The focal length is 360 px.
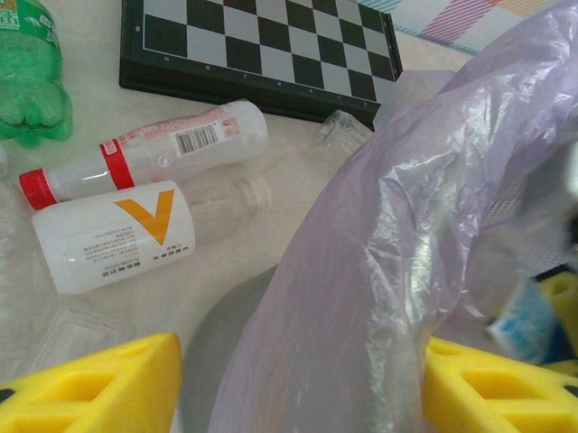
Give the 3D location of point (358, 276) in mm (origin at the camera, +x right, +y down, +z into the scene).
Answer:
(15, 12, 71)

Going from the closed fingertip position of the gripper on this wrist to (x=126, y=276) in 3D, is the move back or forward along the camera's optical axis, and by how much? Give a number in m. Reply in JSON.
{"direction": "forward", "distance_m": 0.170}

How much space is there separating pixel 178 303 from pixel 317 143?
0.818 feet

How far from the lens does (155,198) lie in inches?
10.47

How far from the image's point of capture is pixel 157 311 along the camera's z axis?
30.4 centimetres

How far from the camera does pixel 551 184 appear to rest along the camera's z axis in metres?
0.12

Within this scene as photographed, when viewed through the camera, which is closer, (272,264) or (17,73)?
(17,73)

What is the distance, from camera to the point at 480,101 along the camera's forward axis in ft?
0.29

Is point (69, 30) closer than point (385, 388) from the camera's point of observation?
No

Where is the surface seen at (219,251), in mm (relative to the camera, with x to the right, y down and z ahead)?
(-62, 33, 345)

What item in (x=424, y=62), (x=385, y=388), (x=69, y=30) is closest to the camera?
(x=385, y=388)

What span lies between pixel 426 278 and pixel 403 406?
0.02m

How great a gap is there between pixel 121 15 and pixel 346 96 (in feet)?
0.83

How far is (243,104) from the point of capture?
1.080 ft

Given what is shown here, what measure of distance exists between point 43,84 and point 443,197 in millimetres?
304

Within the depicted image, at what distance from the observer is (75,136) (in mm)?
314

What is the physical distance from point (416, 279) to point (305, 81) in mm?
375

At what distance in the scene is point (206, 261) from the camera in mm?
337

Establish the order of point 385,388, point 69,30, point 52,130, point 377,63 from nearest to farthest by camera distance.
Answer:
point 385,388
point 52,130
point 69,30
point 377,63

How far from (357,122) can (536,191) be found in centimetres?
30.8

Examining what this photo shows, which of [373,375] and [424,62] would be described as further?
[424,62]

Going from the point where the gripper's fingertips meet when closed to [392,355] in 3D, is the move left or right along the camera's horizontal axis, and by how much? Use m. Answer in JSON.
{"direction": "right", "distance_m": 0.019}

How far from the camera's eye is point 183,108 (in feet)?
1.22

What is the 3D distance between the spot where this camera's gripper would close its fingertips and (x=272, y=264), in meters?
0.28

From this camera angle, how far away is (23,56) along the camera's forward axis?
10.26 inches

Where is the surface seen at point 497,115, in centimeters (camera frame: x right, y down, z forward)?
(5.3, -2.5, 8.7)

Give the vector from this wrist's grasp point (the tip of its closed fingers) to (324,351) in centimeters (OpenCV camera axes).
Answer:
(0.7, -0.8, -2.1)
